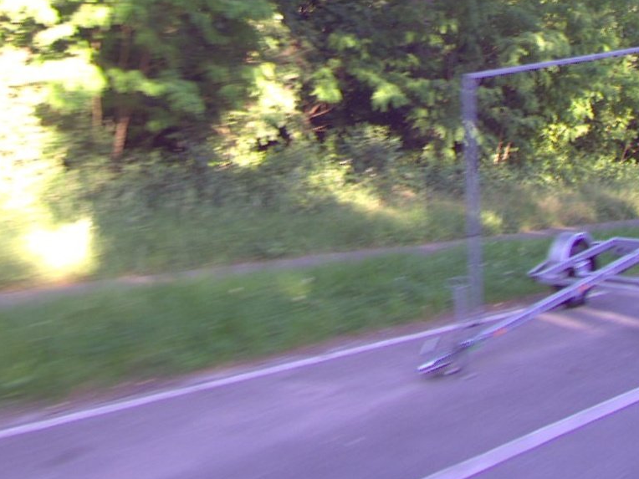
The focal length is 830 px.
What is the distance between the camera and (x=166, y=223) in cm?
1031

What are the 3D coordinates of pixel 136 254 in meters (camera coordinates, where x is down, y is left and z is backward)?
(0.18, 2.19, -9.72)

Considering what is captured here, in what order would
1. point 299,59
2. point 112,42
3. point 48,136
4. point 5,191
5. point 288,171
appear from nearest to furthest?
point 5,191 → point 48,136 → point 288,171 → point 112,42 → point 299,59

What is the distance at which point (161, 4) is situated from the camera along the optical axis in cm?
1229

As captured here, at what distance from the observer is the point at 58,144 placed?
36.3ft

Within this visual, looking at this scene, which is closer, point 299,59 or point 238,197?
point 238,197

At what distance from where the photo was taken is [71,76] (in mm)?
12250

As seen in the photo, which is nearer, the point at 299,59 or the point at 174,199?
the point at 174,199

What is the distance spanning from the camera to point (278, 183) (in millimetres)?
13160

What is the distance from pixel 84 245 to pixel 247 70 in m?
4.39

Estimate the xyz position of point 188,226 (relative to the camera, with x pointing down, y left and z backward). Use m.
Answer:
(-0.15, 1.69, -10.48)

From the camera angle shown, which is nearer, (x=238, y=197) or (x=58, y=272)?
(x=58, y=272)

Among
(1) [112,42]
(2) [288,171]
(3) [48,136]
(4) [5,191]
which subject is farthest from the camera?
(1) [112,42]

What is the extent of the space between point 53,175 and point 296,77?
6785 mm

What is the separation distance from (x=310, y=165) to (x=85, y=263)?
650 cm

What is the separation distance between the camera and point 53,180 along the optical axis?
36.0ft

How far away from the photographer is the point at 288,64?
16.3 meters

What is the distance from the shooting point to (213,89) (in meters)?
13.6

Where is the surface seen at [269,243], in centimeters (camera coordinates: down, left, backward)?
(5, 72, -1132)

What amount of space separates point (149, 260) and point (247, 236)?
1.55 metres

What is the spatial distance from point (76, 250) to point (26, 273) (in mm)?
707

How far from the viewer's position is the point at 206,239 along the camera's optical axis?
35.2ft

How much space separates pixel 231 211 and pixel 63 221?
9.22ft
